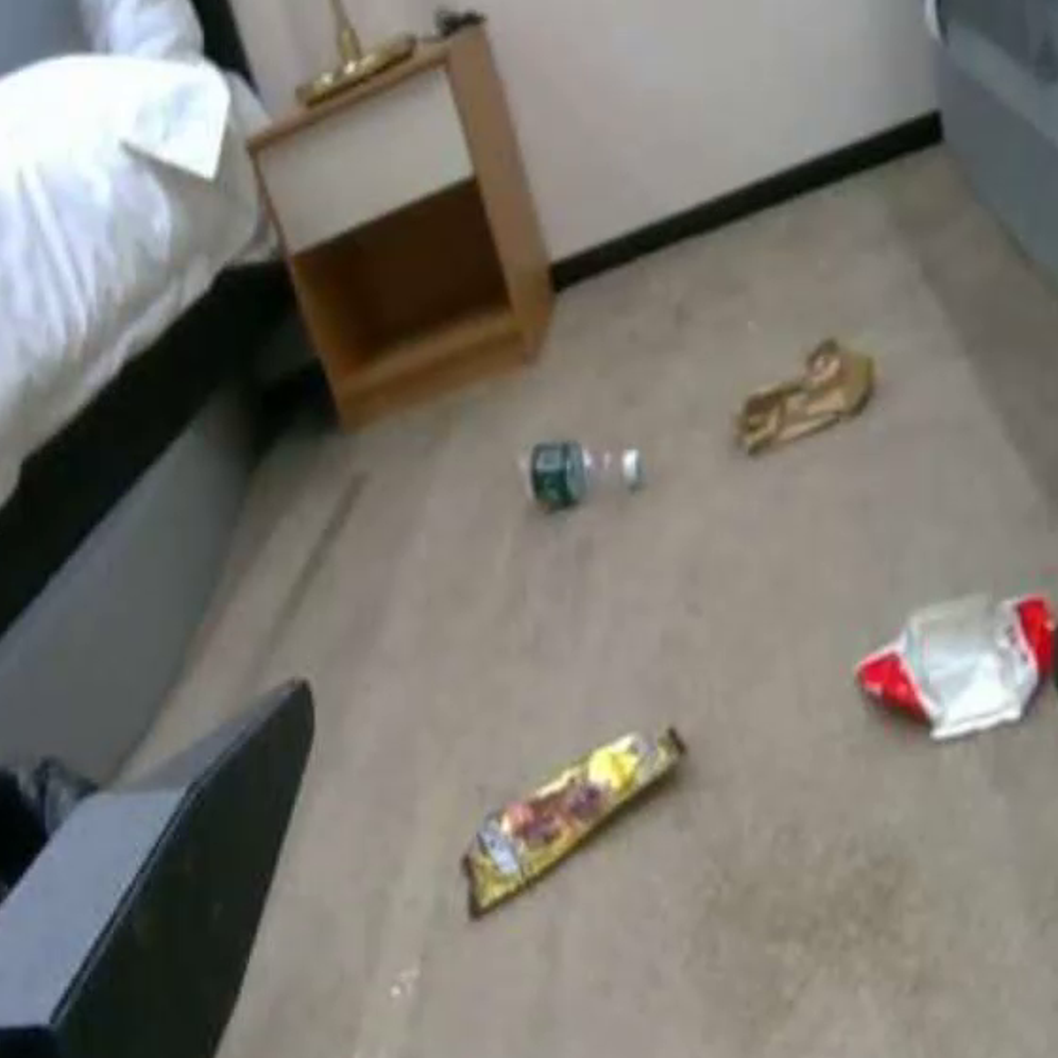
the wrappers, width
(in cm) Digits only. 6.3
